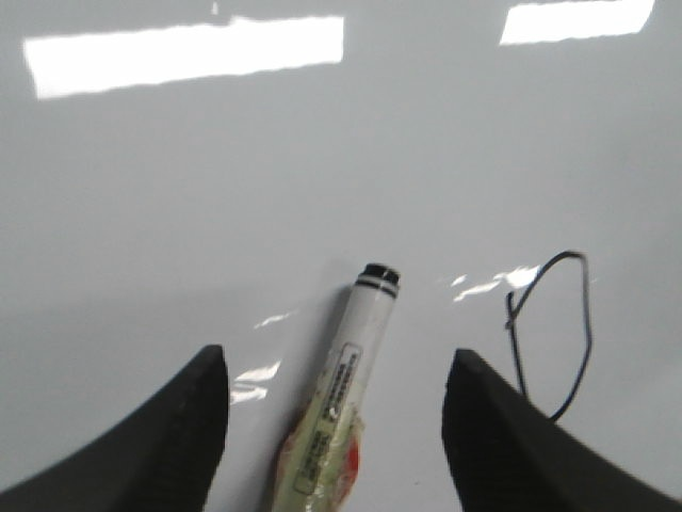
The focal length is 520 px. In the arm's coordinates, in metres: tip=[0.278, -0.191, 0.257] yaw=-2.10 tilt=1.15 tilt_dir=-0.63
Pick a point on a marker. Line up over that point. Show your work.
Marker: pixel (347, 389)
Where the gripper would land: (288, 484)
Offset right in the picture: about 0.014 m
Offset up in the picture: about 0.024 m
Picture right, in the arm's axes = (cos(yaw), sin(yaw)) = (cos(-2.10), sin(-2.10)) = (-0.505, -0.863)
Picture up, in the arm's axes = (-sin(yaw), cos(yaw)) = (0.863, -0.505)
Move = offset right * picture right + offset up * picture up = 0.014 * (-0.505, -0.863) + 0.024 * (0.863, -0.505) = (0.014, -0.024) m
New position = tip + move = (0.278, -0.191) + (0.014, -0.024) = (0.292, -0.215) m
Distance to move = sqrt(0.014^2 + (-0.024)^2) = 0.028 m
Lined up to begin with (within 0.02 m)? 0.028 >= 0.02, so no
